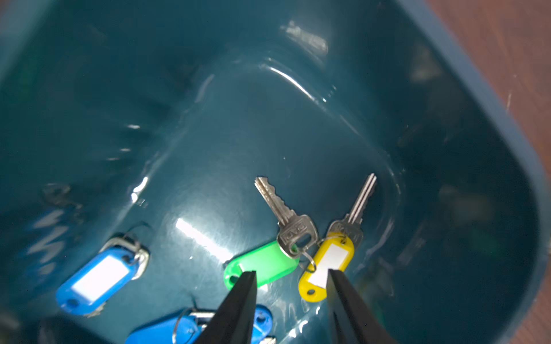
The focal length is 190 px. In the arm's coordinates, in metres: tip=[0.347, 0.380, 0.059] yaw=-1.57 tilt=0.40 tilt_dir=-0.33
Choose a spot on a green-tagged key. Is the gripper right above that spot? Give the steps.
Green-tagged key: pixel (272, 265)
Spot straight below the gripper: (286, 252)
Error right in the image: about -0.009 m
Error up in the image: about -0.008 m
Image right, in the arm's axes = (cos(yaw), sin(yaw)) = (cos(-1.57), sin(-1.57)) = (0.001, -1.000)
Image up, in the arm's axes = (-sin(yaw), cos(yaw)) = (1.000, 0.001)
Move = error right * image right + error up * image up = -0.009 * (0.001, -1.000) + (-0.008) * (1.000, 0.001) = (-0.008, 0.009) m
Goal = tip + move = (0.347, 0.380) + (-0.008, 0.009) = (0.339, 0.389) m
Length of the move = sqrt((-0.008)^2 + 0.009^2) = 0.012 m
Lined up (within 0.02 m)? 0.012 < 0.02, so yes
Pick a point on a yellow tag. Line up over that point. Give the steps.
Yellow tag: pixel (333, 256)
Spot straight below the gripper: (286, 252)
Error right in the image: about 0.031 m
Error up in the image: about -0.002 m
Image right, in the arm's axes = (cos(yaw), sin(yaw)) = (cos(-1.57), sin(-1.57)) = (0.001, -1.000)
Image up, in the arm's axes = (-sin(yaw), cos(yaw)) = (1.000, 0.001)
Move = error right * image right + error up * image up = 0.031 * (0.001, -1.000) + (-0.002) * (1.000, 0.001) = (-0.002, -0.031) m
Goal = tip + move = (0.347, 0.380) + (-0.002, -0.031) = (0.345, 0.349) m
Length of the move = sqrt((-0.002)^2 + (-0.031)^2) = 0.031 m
Lined up to begin with (within 0.02 m)? 0.031 >= 0.02, so no
